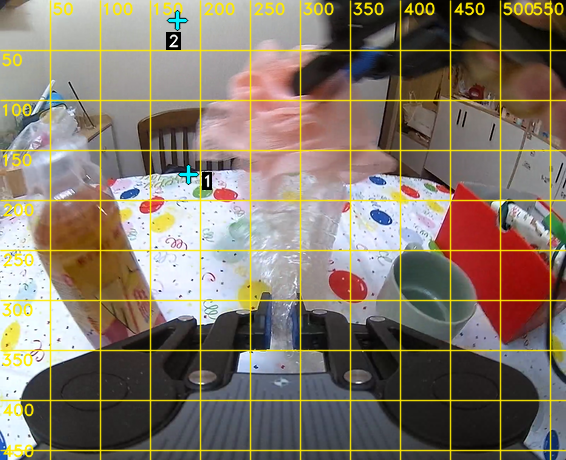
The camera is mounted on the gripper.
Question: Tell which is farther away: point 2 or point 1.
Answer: Point 2.

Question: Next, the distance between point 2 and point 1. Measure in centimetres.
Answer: 79.1 centimetres.

